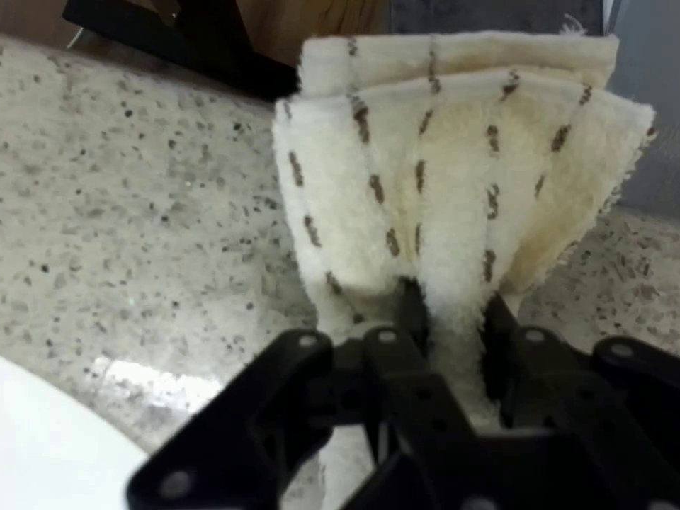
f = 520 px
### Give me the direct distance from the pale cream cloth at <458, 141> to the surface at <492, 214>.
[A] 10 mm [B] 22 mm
B

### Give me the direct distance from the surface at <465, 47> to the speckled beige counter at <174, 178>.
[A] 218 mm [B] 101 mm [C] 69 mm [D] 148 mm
B

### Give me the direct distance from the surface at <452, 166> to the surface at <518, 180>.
18 mm.

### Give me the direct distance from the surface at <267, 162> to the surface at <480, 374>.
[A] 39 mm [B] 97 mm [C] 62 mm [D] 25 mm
B

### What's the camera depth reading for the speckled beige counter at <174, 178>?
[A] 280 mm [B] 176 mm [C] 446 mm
B

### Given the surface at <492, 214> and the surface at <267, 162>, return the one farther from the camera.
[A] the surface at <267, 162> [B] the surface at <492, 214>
A

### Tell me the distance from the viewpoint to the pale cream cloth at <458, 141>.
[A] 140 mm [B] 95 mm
A

